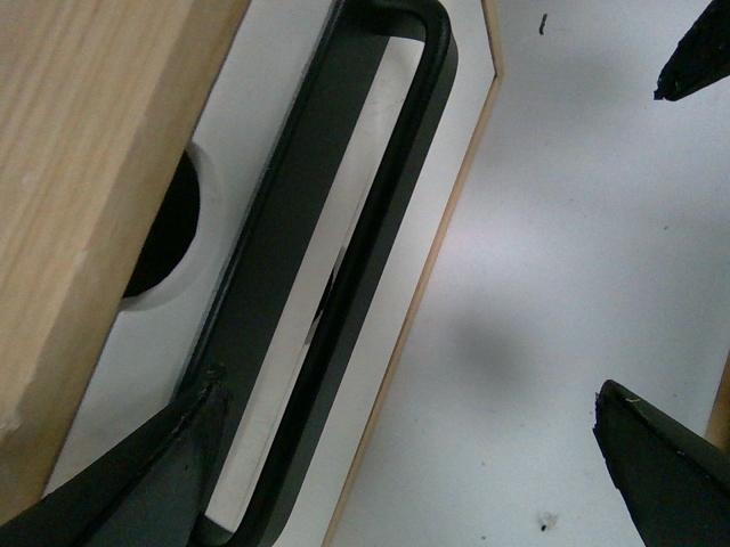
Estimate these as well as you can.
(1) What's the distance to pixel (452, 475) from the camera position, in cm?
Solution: 25.8 cm or so.
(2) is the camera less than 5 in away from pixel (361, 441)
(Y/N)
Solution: N
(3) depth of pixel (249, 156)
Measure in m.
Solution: About 0.115 m.
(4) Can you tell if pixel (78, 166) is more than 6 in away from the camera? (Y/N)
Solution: N
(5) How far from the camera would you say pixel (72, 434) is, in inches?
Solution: Pixel (72, 434) sits about 3.8 in away.
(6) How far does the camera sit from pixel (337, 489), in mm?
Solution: 262 mm, roughly.
